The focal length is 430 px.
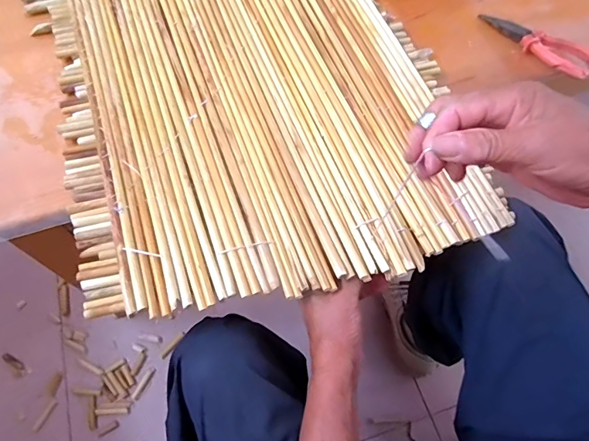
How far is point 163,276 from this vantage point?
387mm

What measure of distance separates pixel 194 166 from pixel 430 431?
2.014 ft

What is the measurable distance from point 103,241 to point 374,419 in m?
0.570

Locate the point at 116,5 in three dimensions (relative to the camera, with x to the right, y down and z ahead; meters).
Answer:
(-0.223, -0.268, 0.523)

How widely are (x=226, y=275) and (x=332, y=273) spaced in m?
0.096

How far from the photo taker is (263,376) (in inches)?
14.98

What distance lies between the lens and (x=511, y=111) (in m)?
0.256

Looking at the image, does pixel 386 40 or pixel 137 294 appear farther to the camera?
pixel 386 40

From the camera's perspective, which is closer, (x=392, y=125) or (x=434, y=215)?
(x=434, y=215)

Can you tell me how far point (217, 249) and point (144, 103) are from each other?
194mm

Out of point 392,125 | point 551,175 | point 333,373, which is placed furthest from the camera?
point 392,125

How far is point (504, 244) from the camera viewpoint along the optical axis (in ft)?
1.407

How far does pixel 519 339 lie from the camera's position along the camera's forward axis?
0.424 m

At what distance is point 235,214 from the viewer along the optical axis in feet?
1.374

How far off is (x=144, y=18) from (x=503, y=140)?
456 millimetres

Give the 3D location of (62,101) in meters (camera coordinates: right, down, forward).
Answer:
(-0.261, -0.134, 0.473)

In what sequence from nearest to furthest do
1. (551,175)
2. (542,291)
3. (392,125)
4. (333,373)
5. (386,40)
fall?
(551,175), (333,373), (542,291), (392,125), (386,40)

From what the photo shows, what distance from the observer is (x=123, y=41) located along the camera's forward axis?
0.501 meters

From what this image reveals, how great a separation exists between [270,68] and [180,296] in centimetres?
28.3

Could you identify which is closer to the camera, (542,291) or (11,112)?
(542,291)

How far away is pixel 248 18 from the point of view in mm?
531

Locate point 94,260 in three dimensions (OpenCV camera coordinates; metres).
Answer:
(-0.184, 0.037, 0.394)

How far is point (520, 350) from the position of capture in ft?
1.405
